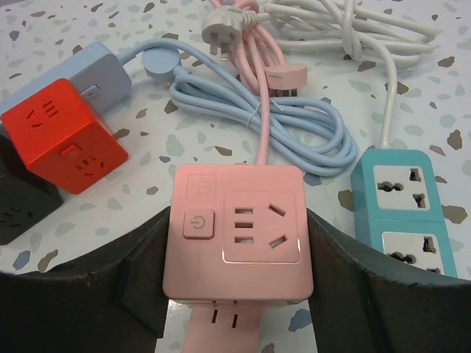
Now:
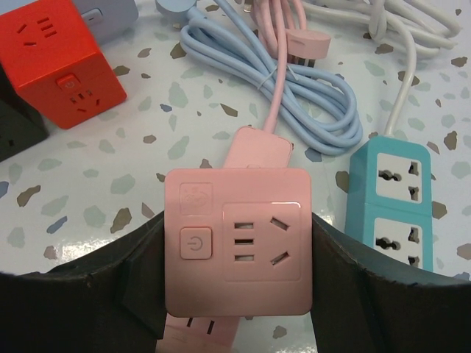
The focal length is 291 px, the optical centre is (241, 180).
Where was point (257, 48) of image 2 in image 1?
[239, 89]
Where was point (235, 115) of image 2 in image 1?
[230, 154]
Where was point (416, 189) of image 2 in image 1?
[422, 195]
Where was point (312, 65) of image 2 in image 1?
[295, 94]
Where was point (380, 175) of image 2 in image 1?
[379, 188]
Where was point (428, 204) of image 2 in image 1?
[439, 210]
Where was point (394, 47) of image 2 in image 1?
[376, 62]
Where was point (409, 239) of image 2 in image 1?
[424, 250]
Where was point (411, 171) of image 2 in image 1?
[412, 178]
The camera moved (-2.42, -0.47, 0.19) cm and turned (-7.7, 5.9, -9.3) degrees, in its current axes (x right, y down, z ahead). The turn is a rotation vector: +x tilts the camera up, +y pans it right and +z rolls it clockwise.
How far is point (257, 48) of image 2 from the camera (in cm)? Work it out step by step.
In image 1: (239, 89)
Lens distortion: small
Without the rotation = (239, 89) rotated by (7.7, -5.9, 9.3) degrees = (227, 42)
Disparity in x = 227 − 257 = -30 px
Pixels from centre = 227 − 241 = -14 px
Depth = (focal length × move right − pixels from centre × move ahead) / disparity = (291 × (-2.42) − (-14) × 0.19) / (-30) = (-704.22 − (-2.66)) / (-30) = -701.56 / (-30) = 23.4 cm
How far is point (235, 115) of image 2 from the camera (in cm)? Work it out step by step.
In image 1: (230, 154)
Lens distortion: small
Without the rotation = (230, 154) rotated by (7.7, -5.9, 9.3) degrees = (207, 110)
Disparity in x = 207 − 235 = -28 px
Pixels from centre = 207 − 241 = -34 px
Depth = (focal length × move right − pixels from centre × move ahead) / disparity = (291 × (-2.42) − (-34) × 0.19) / (-28) = (-704.22 − (-6.46)) / (-28) = -697.76 / (-28) = 24.9 cm
